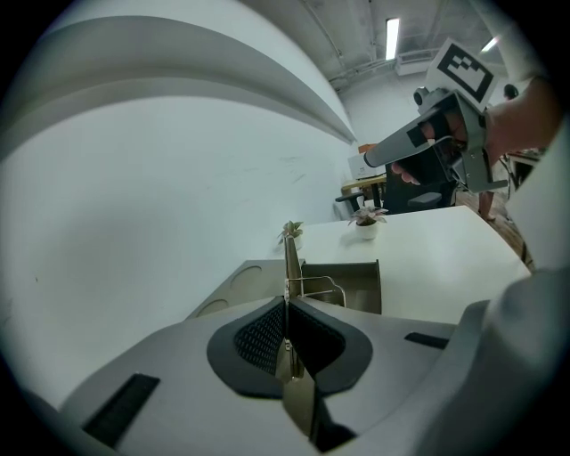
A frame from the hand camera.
How far apart, point to point, are the container at (x=356, y=284) and the spot at pixel (x=243, y=155)?
463 mm

How far off is the container at (x=356, y=284) from whoever took this picture?
207 mm

how far away is the spot at pixel (x=246, y=269) from the camera in this shot
321 mm

Tell me the distance between the spot at pixel (x=202, y=121) and the spot at pixel (x=197, y=228).
308 mm

Quick one: how much further out is the spot at pixel (x=288, y=212) than the spot at pixel (x=163, y=239)?
325 mm

What's the range from the camera to the spot at pixel (x=243, y=155)?
394 mm

Quick one: depth of the spot at pixel (x=197, y=228)?
277 mm

